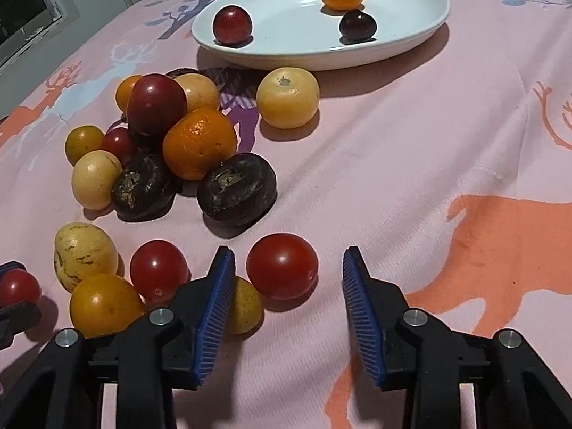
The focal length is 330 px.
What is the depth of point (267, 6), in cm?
35.9
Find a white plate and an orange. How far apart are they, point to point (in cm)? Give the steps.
White plate: at (292, 27), depth ≈ 31.2 cm
Orange: at (203, 138), depth ≈ 17.8 cm
Offset across the image ≈ 13.9 cm
Depth offset = 31.2 - 17.8 = 13.4 cm
Distance = √(offset across the image² + depth offset²) = √(13.9² + 13.4²) = 19.3 cm
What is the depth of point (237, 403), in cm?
10.3
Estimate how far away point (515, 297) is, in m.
0.113
